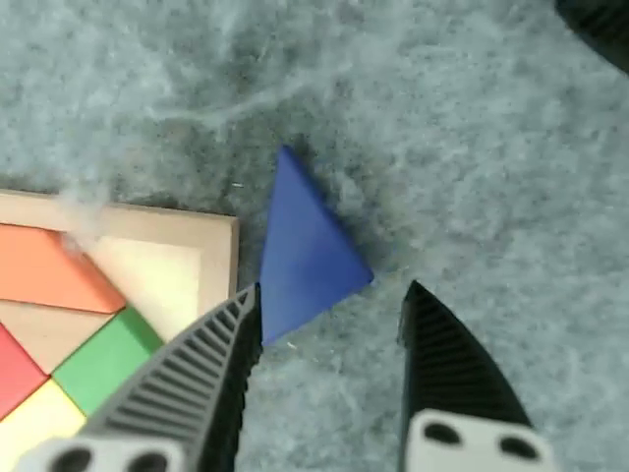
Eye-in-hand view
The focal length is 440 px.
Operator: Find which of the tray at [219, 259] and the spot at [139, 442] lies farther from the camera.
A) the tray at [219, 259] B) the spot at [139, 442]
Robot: A)
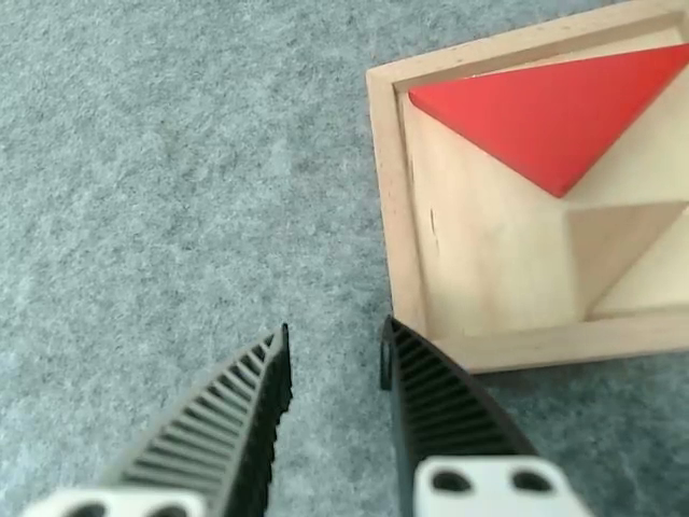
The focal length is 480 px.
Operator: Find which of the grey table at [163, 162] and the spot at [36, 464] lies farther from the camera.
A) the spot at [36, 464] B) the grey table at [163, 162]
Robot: B)
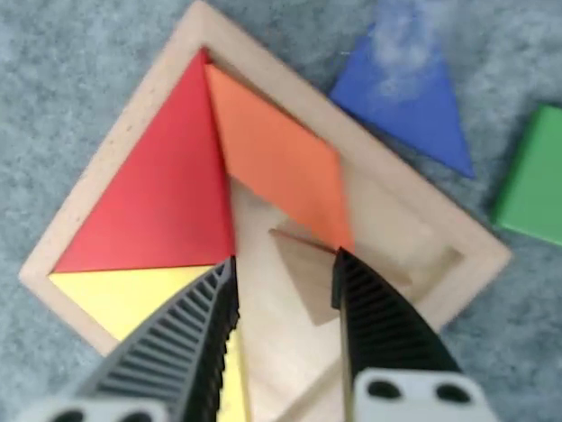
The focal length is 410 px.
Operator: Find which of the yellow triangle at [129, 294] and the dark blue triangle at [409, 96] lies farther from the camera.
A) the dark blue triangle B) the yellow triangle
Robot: B)
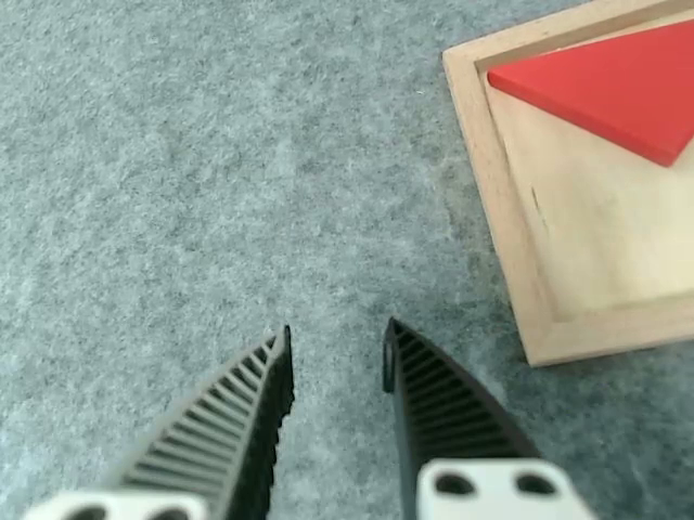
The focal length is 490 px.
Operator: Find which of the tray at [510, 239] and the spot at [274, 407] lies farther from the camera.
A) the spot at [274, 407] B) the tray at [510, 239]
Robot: B)
